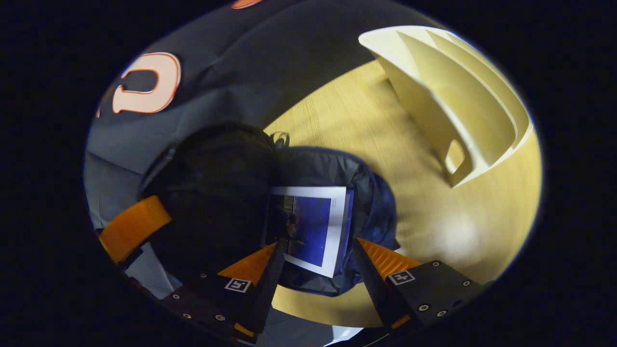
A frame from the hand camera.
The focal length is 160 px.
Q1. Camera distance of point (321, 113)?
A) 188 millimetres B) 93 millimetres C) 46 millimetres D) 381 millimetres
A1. D) 381 millimetres

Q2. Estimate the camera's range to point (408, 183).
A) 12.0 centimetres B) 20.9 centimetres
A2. B) 20.9 centimetres

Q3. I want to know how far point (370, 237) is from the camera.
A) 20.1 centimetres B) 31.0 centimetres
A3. A) 20.1 centimetres

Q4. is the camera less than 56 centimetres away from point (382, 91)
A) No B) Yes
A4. B) Yes

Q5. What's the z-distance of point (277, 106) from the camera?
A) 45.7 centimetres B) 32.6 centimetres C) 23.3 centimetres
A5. A) 45.7 centimetres

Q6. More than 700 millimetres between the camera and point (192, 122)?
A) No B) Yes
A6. A) No

